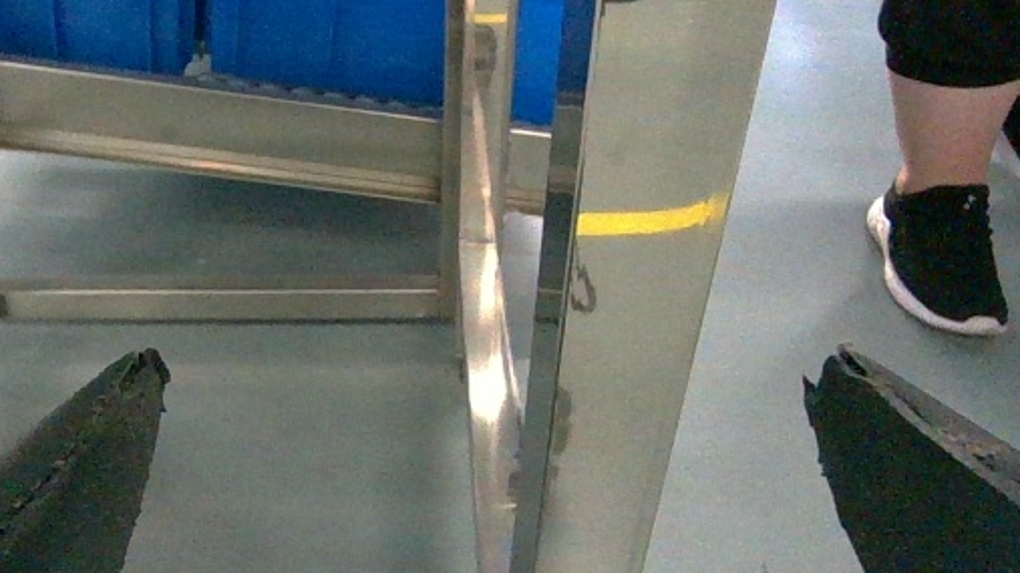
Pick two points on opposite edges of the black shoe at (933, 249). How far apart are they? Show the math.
Actual span ≈ 18.7 cm
Opposite edges: (924, 192), (948, 331)
Span in the image = √((948 - 924)² + (331 - 192)²) = 141 px
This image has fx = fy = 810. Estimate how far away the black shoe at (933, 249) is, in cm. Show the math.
Distance from the camera = focal length · actual span / span in the image = 810 · 18.7 / 141 = 107.4 cm
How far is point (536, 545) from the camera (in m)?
0.26
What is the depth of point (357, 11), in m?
0.85
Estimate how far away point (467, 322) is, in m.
0.71
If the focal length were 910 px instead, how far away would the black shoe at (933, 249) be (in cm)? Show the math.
Distance from the camera = focal length · actual span / span in the image = 910 · 18.7 / 141 = 120.7 cm
